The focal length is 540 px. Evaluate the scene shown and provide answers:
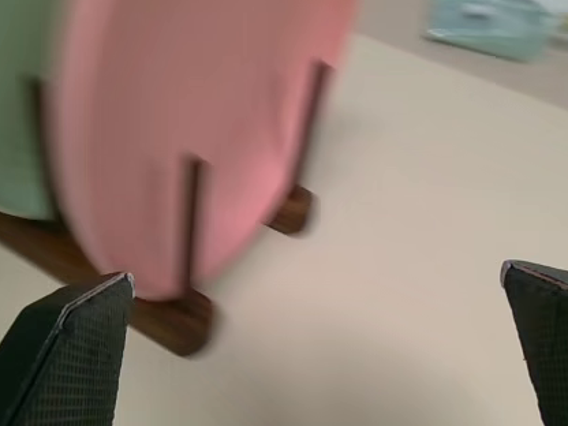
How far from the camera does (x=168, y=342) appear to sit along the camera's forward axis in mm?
227

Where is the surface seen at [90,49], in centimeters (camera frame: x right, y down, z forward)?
(-4.6, -3.8, 12.9)

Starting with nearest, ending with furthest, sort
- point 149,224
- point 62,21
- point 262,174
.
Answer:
1. point 62,21
2. point 149,224
3. point 262,174

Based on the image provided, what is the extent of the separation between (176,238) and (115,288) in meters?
0.12

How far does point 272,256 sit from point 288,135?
63 millimetres

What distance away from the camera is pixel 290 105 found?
27.7cm

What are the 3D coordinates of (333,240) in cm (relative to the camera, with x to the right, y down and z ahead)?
(2.8, 1.6, 30.2)

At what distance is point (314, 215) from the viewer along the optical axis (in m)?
0.32

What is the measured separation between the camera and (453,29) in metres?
0.54

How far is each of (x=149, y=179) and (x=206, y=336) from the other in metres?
0.08

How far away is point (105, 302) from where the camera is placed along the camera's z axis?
0.09m

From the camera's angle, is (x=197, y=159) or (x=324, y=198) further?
(x=324, y=198)

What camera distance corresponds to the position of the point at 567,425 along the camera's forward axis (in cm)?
7.9

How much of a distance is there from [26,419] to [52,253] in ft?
0.66

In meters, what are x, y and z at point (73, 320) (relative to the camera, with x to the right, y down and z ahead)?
(-0.029, 0.015, 0.073)

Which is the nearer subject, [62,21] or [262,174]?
[62,21]

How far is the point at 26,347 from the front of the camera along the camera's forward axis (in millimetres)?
66

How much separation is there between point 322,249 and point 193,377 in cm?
10.6

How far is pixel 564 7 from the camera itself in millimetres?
583

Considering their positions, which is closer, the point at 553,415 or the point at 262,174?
the point at 553,415

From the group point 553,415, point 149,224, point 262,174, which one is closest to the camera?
point 553,415

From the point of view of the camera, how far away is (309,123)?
0.933 ft
